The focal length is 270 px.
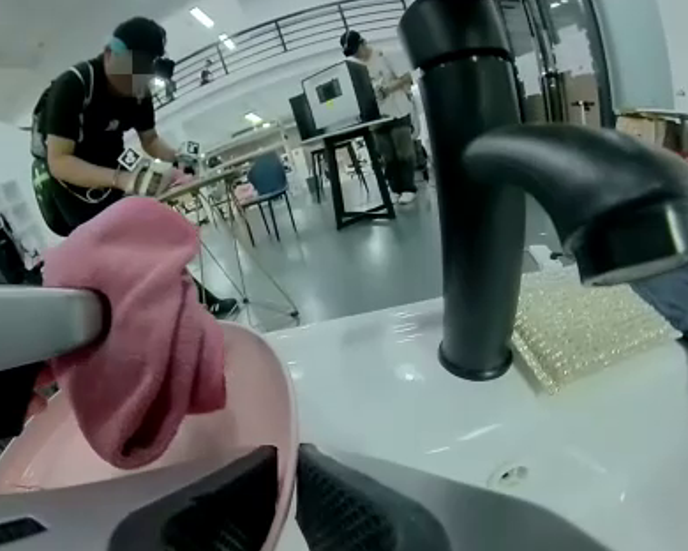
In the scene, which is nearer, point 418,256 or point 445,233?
point 445,233

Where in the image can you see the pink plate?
[52, 449]

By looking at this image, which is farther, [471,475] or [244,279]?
[244,279]

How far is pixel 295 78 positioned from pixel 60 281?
553.8 cm

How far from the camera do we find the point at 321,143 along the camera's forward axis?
80.90 inches

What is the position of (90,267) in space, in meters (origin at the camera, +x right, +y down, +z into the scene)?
(-0.104, -0.007, 0.081)

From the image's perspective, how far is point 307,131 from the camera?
2.134m

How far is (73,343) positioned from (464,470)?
18.0cm

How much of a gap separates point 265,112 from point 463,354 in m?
5.433

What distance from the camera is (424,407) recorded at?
0.139 metres

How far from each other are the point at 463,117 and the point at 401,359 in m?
0.136

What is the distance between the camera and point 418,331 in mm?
186

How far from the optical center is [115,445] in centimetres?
7.5

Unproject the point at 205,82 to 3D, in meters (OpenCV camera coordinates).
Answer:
(-2.282, -3.594, 3.947)

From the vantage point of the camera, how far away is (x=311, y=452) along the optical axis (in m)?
0.088

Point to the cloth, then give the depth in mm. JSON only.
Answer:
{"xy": [140, 325], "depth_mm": 90}

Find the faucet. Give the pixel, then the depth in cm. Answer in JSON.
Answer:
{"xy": [493, 175], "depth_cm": 9.3}

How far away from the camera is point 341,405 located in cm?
14.8

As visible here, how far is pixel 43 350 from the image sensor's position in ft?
0.179

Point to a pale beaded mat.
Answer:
[581,325]

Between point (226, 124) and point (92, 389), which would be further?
point (226, 124)
